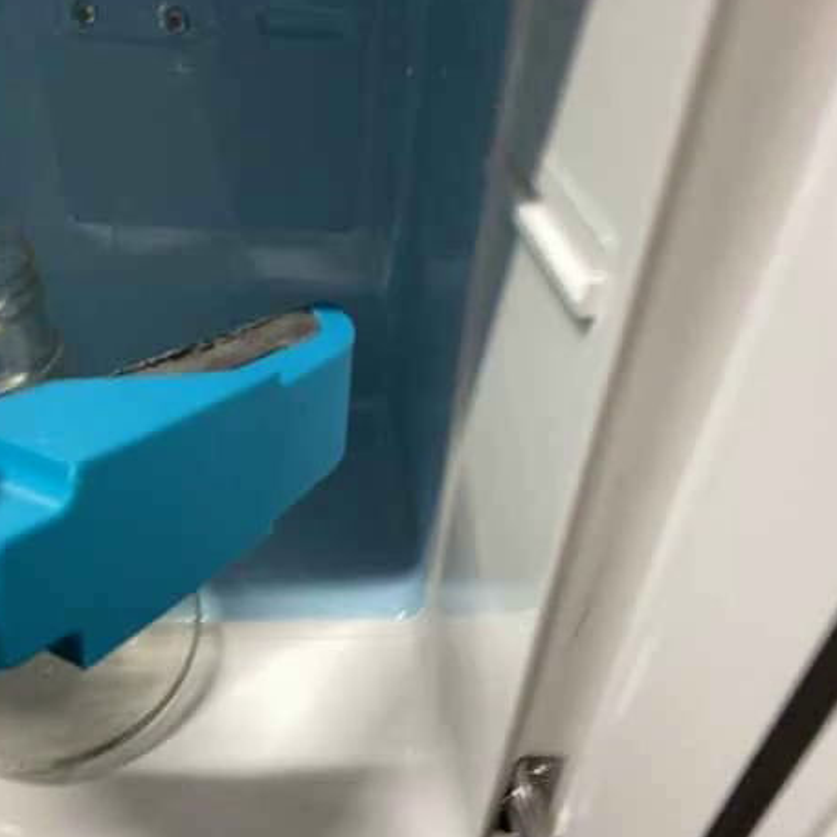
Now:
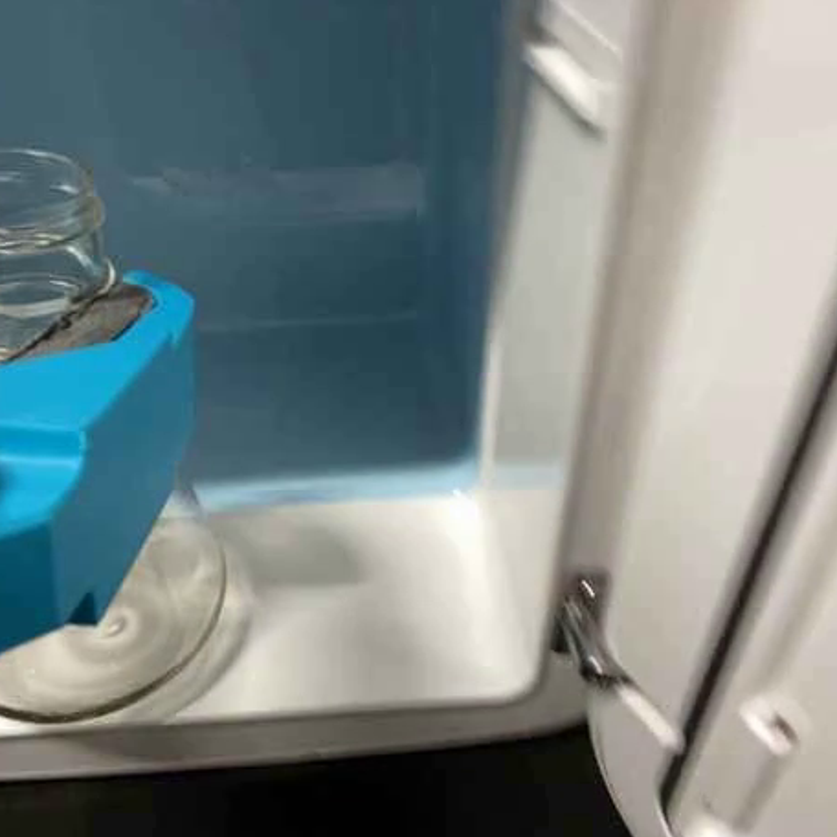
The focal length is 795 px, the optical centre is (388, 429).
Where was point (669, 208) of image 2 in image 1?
[658, 412]
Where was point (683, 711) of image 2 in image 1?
out of view
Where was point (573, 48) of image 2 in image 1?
[560, 213]
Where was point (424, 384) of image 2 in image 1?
[374, 485]
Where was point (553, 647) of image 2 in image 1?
[496, 825]
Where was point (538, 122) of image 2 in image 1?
[516, 273]
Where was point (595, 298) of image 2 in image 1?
[569, 491]
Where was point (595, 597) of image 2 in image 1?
[544, 782]
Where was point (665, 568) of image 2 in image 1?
[626, 779]
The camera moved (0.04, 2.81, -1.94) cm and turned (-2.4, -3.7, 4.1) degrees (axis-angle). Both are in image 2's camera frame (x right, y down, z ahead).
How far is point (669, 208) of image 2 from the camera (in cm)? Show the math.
Match in image 1: (658, 412)
Lens distortion: small
Without the rotation = (658, 412) rotated by (2.4, 3.7, -4.1) degrees = (714, 356)
Parallax in y = 356 − 208 = 148 px
Pixels from centre = 356 − 429 = -73 px
Depth = (focal length × move down − pixels from centre × move ahead) ÷ parallax = (795 × 2.81 − (-73) × (-1.94)) ÷ 148 = (2233.95 − 141.62) ÷ 148 = 2092.33 ÷ 148 = 14.1 cm
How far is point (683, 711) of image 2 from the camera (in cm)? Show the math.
Match in image 1: out of view, so can't triangulate
Depth ≈ 19.1 cm
